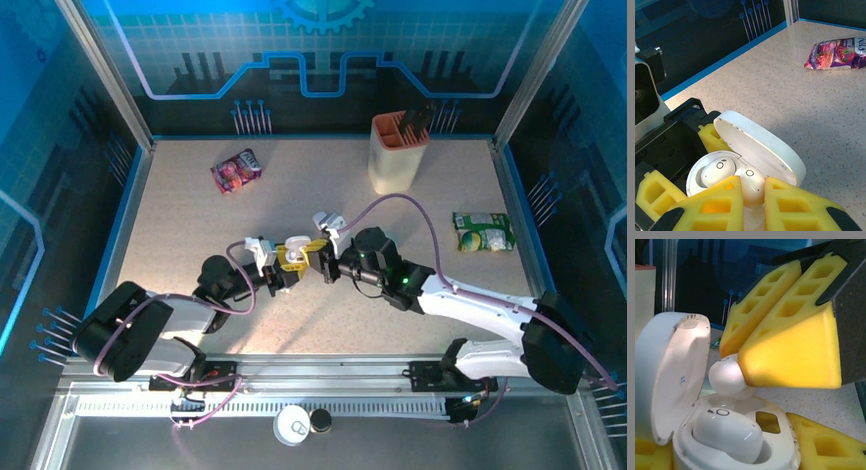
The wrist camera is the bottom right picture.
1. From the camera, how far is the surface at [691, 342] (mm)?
78 mm.
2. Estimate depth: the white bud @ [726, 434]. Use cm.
5.5 cm.
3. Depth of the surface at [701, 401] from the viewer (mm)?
79 mm.
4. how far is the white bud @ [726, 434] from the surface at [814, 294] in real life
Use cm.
5.9 cm.
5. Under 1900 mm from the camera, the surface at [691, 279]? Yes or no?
Yes.
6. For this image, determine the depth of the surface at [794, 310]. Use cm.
8.3 cm.
